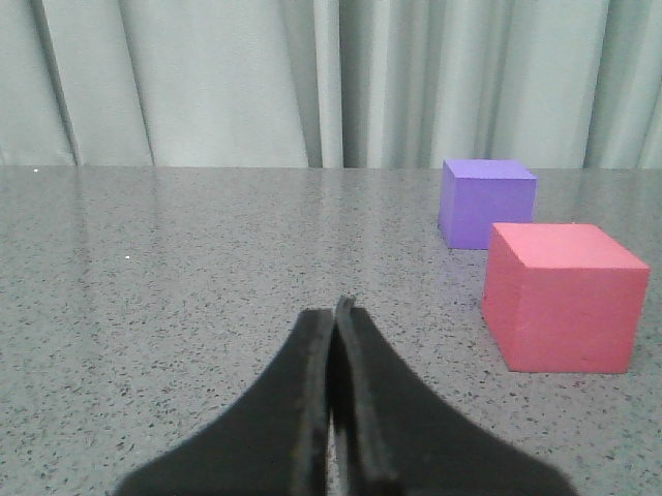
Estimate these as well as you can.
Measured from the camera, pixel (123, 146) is 64 centimeters away.
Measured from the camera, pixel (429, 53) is 64 centimeters away.
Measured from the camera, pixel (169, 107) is 63 centimeters away.
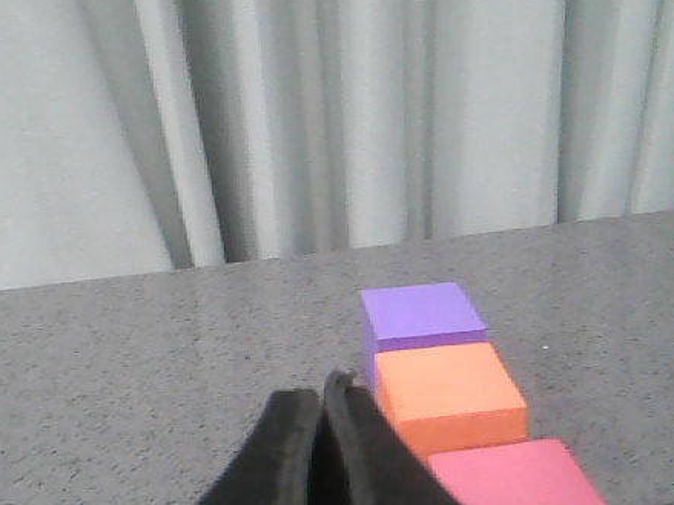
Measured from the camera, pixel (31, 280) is 63 centimeters away.
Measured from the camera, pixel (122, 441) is 43 centimeters away.
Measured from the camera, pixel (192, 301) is 59 centimeters away.
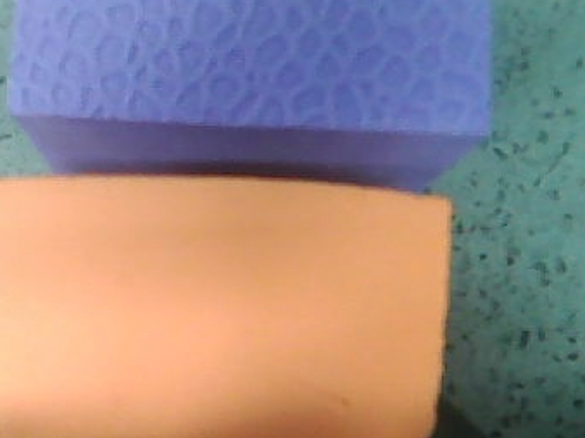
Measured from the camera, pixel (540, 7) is 18 centimeters away.
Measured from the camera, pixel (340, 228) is 10 centimeters away.
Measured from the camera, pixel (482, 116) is 11 centimeters away.
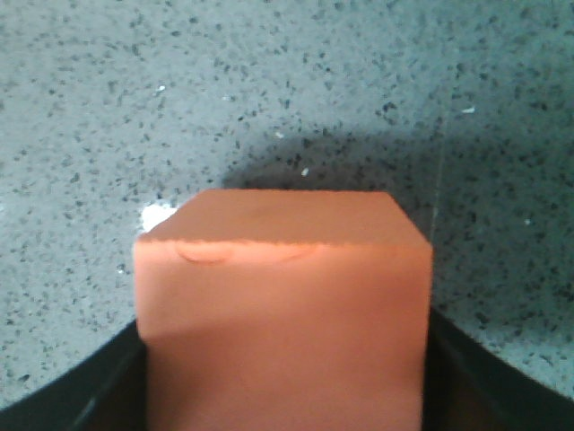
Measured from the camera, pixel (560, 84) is 13 centimeters away.
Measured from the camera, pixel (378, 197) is 13 centimeters away.
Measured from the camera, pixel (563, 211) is 14 centimeters away.
